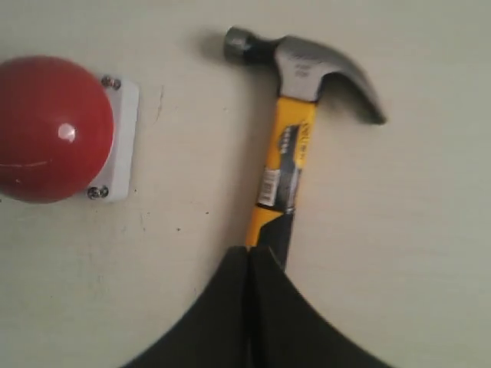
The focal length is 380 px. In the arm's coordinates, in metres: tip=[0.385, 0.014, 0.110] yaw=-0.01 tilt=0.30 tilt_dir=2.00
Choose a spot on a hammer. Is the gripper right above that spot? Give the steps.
Hammer: pixel (302, 63)
Where the gripper would land: (267, 210)
Error right in the image ≈ 0.017 m
Error up in the image ≈ 0.090 m
Image right, in the arm's axes = (cos(yaw), sin(yaw)) = (cos(-0.01), sin(-0.01)) = (1.000, -0.010)
Image up, in the arm's axes = (-sin(yaw), cos(yaw)) = (0.010, 1.000)
Move = error right · image right + error up · image up = 0.017 · (1.000, -0.010) + 0.090 · (0.010, 1.000) = (0.018, 0.090) m
Target = tip + move = (0.385, 0.014) + (0.018, 0.090) = (0.403, 0.104) m
Distance to move = √(0.018² + 0.090²) = 0.092 m
Lined up (within 0.02 m)? 0.092 ≥ 0.02, so no
